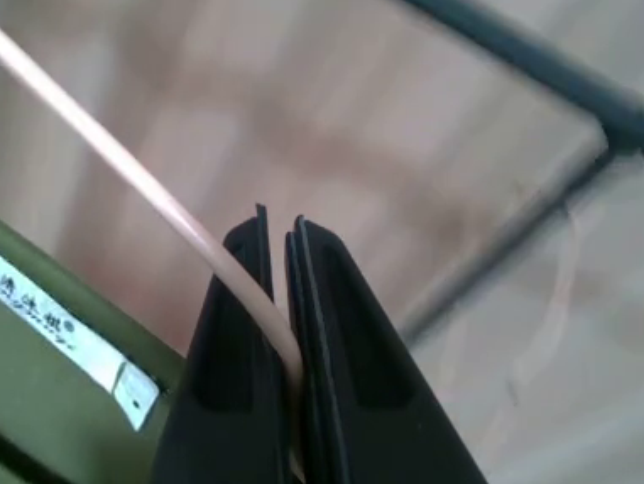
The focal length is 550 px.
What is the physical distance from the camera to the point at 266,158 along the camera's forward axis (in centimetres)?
73.6

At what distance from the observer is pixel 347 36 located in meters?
0.627

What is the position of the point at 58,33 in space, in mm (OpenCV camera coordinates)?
(-319, -255, 634)

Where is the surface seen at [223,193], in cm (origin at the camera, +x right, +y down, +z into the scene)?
(-14.1, -6.8, 77.7)

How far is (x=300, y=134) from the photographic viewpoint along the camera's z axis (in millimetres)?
710

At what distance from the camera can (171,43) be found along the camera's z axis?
63.7cm

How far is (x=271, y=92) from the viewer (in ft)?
2.217

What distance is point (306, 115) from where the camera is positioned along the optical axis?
69.4 centimetres

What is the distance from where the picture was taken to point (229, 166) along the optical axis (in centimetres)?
74.9

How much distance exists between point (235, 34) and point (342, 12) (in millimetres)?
122

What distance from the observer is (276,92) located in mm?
675

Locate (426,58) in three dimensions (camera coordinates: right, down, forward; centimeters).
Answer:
(11.4, -20.3, 63.9)

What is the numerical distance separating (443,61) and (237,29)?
0.767 ft

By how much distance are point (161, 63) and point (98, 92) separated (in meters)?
0.101

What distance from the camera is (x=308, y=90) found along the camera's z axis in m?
0.672

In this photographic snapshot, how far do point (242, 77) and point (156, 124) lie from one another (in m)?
0.138

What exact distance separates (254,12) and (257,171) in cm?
20.9
